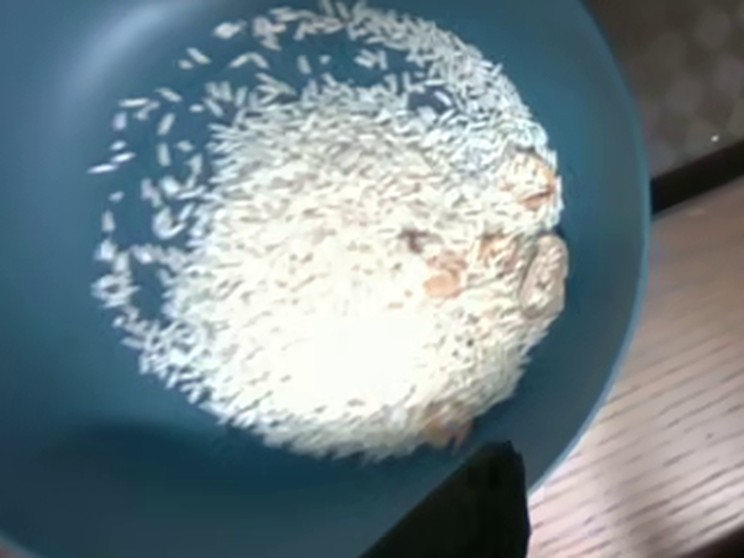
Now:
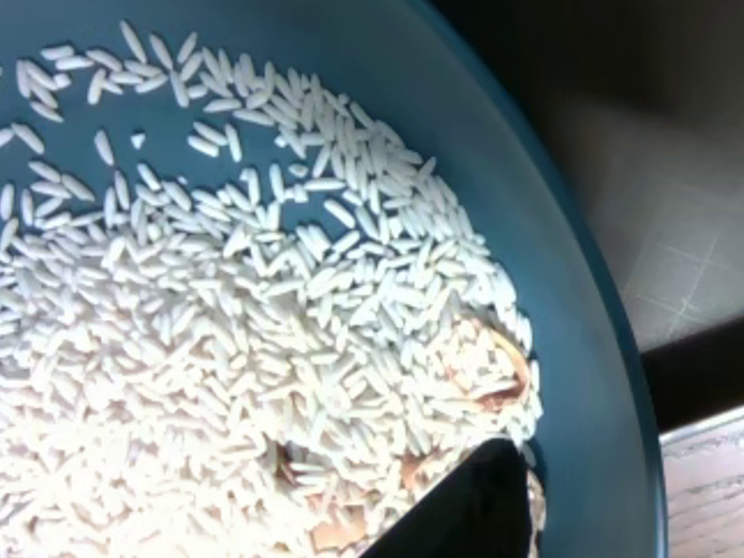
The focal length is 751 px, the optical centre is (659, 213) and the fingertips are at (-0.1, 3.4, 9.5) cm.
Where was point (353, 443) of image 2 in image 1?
[453, 227]
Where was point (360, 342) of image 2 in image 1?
[456, 171]
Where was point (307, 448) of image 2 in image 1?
[427, 230]
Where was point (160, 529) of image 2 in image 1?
[333, 286]
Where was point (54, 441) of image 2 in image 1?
[264, 238]
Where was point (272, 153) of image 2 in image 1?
[404, 65]
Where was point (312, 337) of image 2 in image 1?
[428, 167]
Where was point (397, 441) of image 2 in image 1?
[478, 227]
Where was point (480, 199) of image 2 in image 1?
[526, 86]
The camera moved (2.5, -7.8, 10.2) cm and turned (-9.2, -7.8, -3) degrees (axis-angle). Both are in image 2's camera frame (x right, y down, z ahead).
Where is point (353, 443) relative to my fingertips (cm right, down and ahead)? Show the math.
In image 1: (453, 227)
Lens distortion: small
Corrected for the turn = (453, 227) rotated by (9.2, 7.8, 3) degrees = (561, 99)
Shift in y = 99 − 443 = -344 px
Pixels from centre = 99 − 213 = -114 px
Depth = (focal length × move down − pixels from centre × move ahead) ÷ shift = (751 × (-7.8) − (-114) × 10.2) ÷ (-344) = (-5857.8 − (-1162.8)) ÷ (-344) = -4695 ÷ (-344) = 13.6 cm
Right of the camera = (x − centre x) × depth ÷ focal length = (353 − 659) × 13.6 ÷ 751 = -5.5 cm
Down from the camera = (y − centre y) × depth ÷ focal length = (443 − 213) × 13.6 ÷ 751 = 4.2 cm
Offset = (right, down, depth) − fingertips = (-5.5, 4.2, 13.6) − (-0.1, 3.4, 9.5) = (-5.4, 0.8, 4.1) cm
If I closed now, would that point be between the fingertips? no
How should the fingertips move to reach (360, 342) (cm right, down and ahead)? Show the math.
In image 1: (456, 171)
Lens distortion: small
Corrected for the turn = (456, 171) rotated by (9.2, 7.8, 3) degrees = (565, 43)
Shift in y = 43 − 342 = -299 px
Pixels from centre = 43 − 213 = -170 px
Depth = (focal length × move down − pixels from centre × move ahead) ÷ shift = (751 × (-7.8) − (-170) × 10.2) ÷ (-299) = (-5857.8 − (-1734)) ÷ (-299) = -4123.8 ÷ (-299) = 13.8 cm
Right of the camera = (x − centre x) × depth ÷ focal length = (360 − 659) × 13.8 ÷ 751 = -5.5 cm
Down from the camera = (y − centre y) × depth ÷ focal length = (342 − 213) × 13.8 ÷ 751 = 2.4 cm
Offset = (right, down, depth) − fingertips = (-5.5, 2.4, 13.8) − (-0.1, 3.4, 9.5) = (-5.4, -1.0, 4.3) cm
If I closed now, would that point be between the fingertips? no
